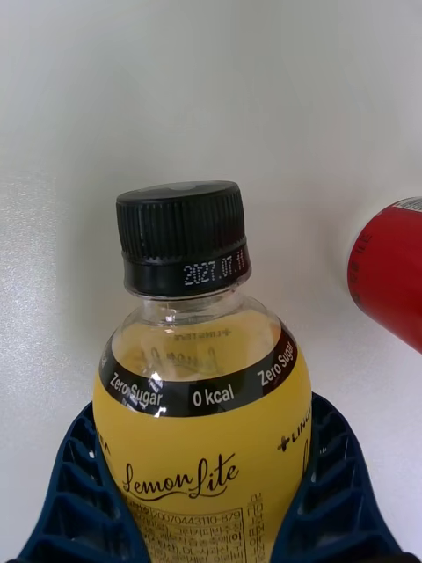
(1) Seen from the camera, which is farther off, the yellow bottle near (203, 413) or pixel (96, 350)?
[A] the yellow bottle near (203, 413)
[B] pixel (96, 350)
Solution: B
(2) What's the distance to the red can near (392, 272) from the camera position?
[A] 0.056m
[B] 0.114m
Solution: B
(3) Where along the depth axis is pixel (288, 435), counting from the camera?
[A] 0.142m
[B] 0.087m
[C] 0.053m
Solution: B
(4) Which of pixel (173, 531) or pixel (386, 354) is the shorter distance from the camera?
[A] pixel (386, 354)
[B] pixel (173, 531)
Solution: B
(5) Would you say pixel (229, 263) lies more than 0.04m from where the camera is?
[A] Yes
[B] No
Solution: A
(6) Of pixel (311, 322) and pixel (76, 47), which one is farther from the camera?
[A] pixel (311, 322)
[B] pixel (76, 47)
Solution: A
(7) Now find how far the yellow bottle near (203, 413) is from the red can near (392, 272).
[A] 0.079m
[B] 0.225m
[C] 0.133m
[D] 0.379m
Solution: A
